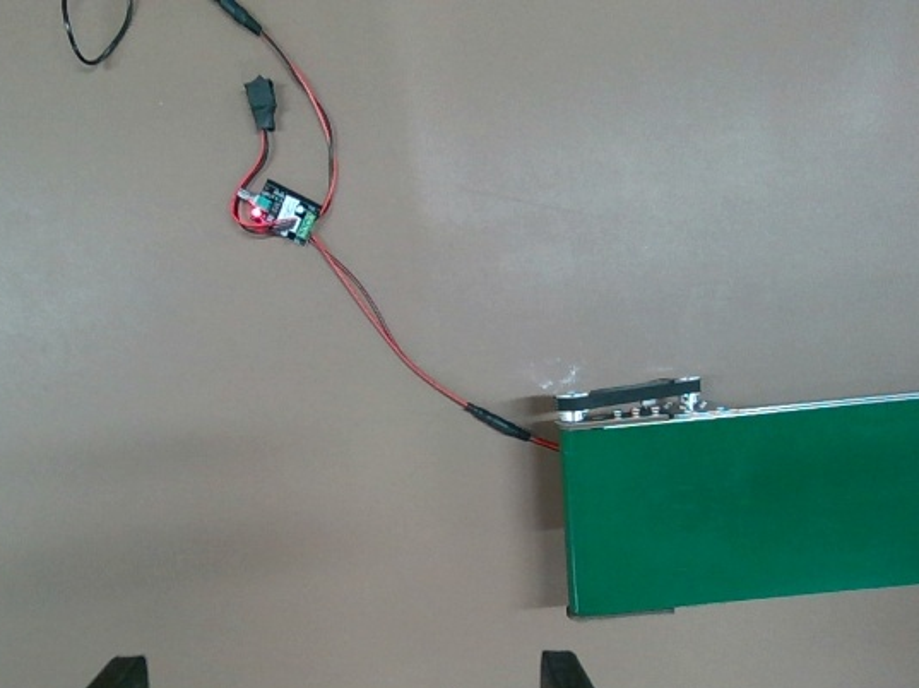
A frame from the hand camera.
How wide is the small circuit board @ (284, 206), so I know how far to open the claw (inches)? Number only. Answer: 1.3
Length of the small circuit board @ (284, 206) (inches)? Number only. Answer: 2.0
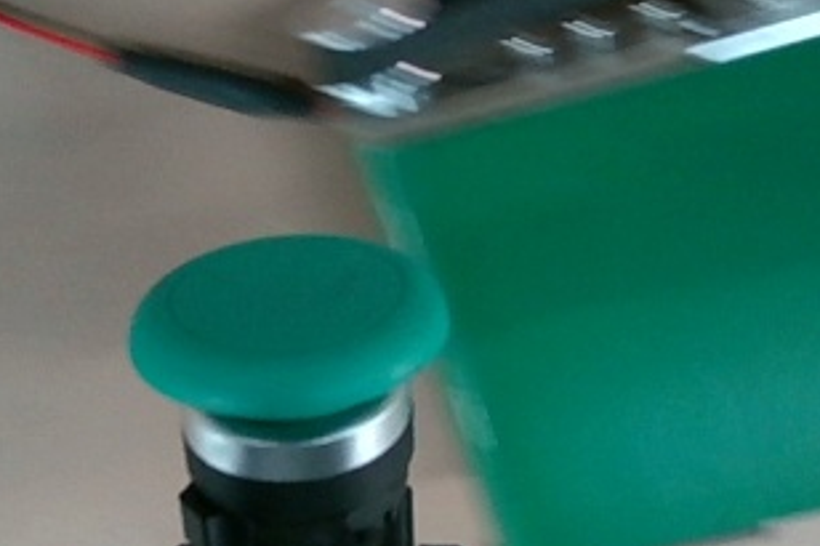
How wide is the green-capped button @ (307, 323), so I know how far to open the claw (inches)? Number only. Answer: 1.6
